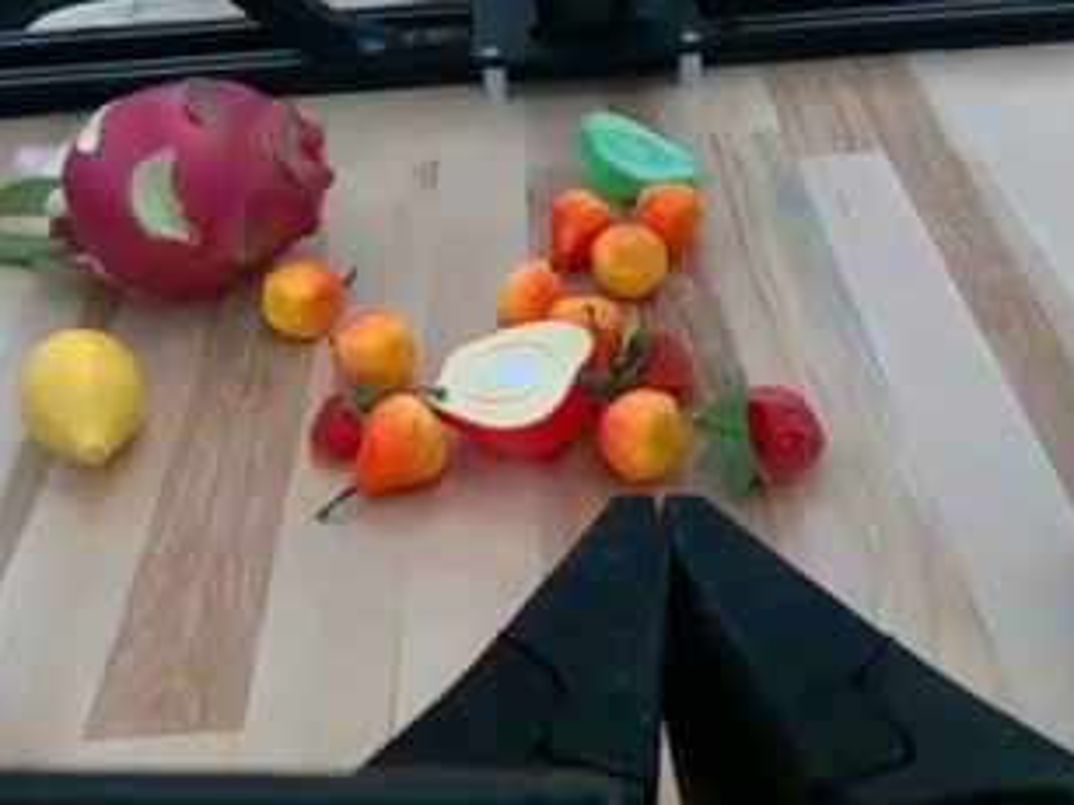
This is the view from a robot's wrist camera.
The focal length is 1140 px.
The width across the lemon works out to 4.1 centimeters.
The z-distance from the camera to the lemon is 39.6 centimeters.
